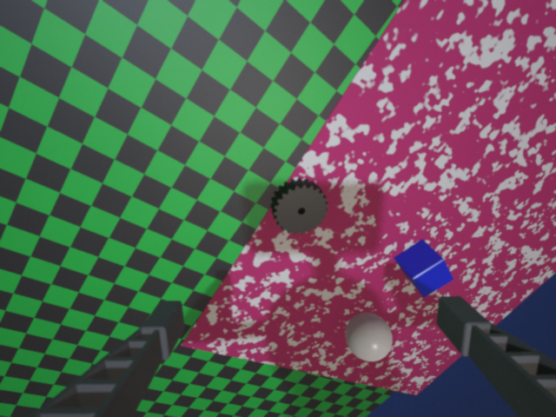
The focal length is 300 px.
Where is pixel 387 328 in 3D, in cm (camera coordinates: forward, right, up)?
(27.7, 10.0, -11.0)

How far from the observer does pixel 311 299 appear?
11.03 inches

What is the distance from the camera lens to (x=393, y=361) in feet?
1.175

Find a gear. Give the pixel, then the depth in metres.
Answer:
[295,200], 0.210 metres

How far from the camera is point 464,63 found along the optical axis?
20.0 cm

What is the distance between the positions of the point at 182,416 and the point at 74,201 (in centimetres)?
27.1

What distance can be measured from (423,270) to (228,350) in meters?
0.193

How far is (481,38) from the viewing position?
195mm

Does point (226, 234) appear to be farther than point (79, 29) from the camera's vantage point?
Yes

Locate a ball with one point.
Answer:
(368, 336)

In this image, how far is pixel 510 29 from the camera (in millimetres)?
195

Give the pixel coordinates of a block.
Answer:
[424, 268]

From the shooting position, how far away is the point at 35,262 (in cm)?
21.1

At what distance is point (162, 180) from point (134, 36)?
0.082 meters

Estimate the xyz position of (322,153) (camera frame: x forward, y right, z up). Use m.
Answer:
(0.212, 0.031, 0.039)

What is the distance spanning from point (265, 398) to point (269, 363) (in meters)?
0.064

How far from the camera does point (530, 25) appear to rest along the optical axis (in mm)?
197

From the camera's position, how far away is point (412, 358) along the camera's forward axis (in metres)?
0.362

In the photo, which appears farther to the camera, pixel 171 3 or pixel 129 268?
pixel 129 268

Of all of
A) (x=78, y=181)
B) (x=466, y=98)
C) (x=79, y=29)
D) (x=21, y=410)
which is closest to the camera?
(x=79, y=29)
